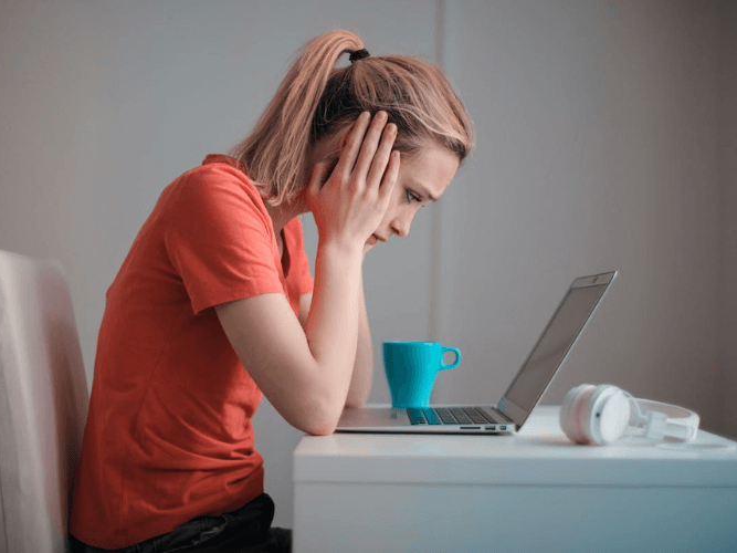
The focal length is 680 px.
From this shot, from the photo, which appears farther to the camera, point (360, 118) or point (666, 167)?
point (666, 167)

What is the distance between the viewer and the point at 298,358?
0.78 meters

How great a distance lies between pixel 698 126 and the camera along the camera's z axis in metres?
1.87

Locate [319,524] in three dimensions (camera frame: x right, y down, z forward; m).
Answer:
(-0.05, 0.23, 0.63)

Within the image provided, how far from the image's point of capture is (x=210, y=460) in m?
0.85

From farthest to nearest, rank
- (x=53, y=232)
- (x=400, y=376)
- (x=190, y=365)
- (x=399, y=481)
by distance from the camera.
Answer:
(x=53, y=232) > (x=400, y=376) > (x=190, y=365) > (x=399, y=481)

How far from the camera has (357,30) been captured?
1957 millimetres

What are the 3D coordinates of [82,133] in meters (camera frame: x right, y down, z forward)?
(-0.81, -0.41, 1.89)

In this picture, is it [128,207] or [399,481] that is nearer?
[399,481]

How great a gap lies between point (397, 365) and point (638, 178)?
46.2 inches

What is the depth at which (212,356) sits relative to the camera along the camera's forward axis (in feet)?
2.86

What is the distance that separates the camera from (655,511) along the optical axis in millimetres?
643

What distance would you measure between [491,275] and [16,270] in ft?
4.56

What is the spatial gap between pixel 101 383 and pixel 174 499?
7.0 inches

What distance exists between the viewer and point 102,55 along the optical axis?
74.7 inches

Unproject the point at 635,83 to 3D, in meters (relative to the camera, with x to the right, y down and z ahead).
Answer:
(0.74, -0.53, 1.91)

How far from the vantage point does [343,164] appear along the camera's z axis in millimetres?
966

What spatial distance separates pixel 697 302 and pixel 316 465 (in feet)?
5.11

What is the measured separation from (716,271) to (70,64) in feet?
6.14

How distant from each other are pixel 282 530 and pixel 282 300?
402 mm

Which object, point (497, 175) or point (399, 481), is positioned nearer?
point (399, 481)

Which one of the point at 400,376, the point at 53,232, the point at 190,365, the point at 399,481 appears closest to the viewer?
the point at 399,481

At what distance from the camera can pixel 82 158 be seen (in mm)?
1893
